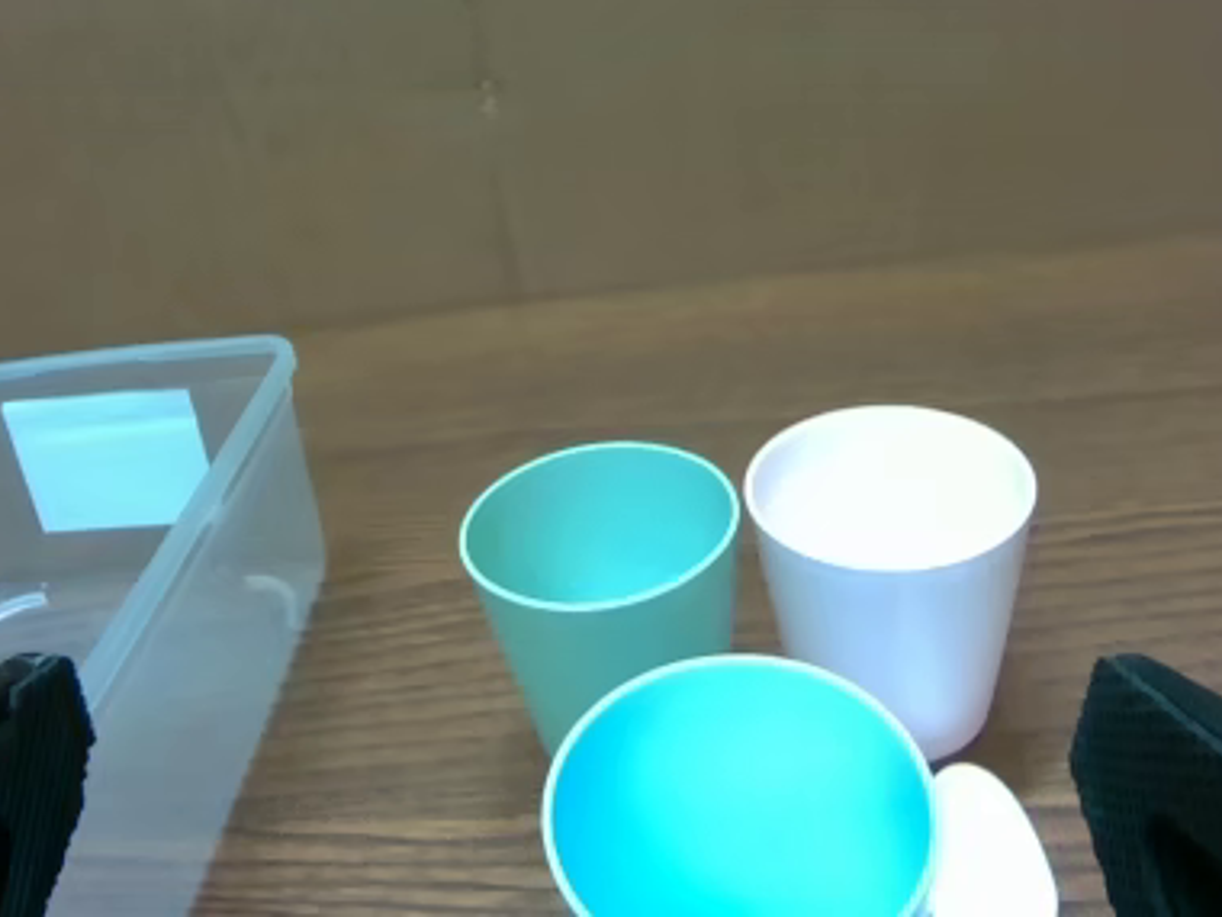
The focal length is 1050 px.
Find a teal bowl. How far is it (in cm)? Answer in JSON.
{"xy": [738, 802], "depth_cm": 24.2}
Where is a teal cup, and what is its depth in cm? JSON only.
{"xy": [599, 529], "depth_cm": 33.1}
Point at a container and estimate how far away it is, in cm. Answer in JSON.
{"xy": [49, 503], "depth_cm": 42.9}
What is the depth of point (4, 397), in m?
0.41
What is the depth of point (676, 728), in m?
0.24
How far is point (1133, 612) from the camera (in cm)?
33.9
